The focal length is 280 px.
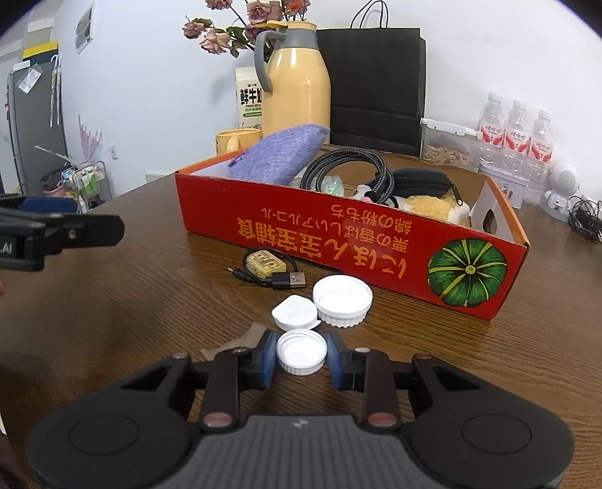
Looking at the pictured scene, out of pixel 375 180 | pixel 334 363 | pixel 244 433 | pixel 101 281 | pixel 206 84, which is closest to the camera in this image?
pixel 244 433

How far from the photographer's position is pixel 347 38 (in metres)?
0.449

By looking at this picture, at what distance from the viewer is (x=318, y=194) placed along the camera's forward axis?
0.198m

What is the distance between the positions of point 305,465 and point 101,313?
22.7 cm

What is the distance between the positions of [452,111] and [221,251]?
23.80 inches

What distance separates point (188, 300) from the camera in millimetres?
209

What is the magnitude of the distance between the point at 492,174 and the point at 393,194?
1.152 feet

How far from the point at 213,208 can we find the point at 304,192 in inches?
4.15

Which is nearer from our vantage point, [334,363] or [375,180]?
[334,363]

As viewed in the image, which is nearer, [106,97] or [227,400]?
[227,400]

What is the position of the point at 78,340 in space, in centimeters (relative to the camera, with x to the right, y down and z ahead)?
(-17.7, 5.5, 16.4)

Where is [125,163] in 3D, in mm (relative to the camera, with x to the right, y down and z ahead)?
(-998, -613, 1273)

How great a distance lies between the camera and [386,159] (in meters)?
0.370

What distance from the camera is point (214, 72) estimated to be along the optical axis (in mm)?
750

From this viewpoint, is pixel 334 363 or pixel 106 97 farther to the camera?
pixel 106 97

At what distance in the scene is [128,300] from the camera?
206 mm

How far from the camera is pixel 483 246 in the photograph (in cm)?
15.8

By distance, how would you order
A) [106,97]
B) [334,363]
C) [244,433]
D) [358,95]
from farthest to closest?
[106,97], [358,95], [334,363], [244,433]

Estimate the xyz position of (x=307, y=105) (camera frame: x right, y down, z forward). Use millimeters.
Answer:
(11, -308, 457)

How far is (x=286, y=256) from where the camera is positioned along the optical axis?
24.5cm

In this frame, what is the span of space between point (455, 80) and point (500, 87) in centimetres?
11.2

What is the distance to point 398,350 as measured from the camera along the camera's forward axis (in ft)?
0.558

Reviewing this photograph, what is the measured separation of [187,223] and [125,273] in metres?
0.092
